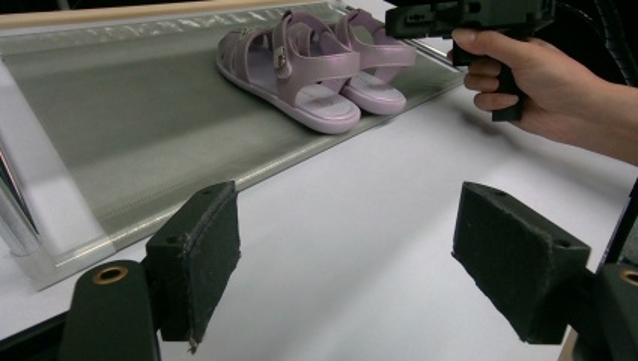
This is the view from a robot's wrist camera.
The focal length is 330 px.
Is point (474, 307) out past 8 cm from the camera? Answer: yes
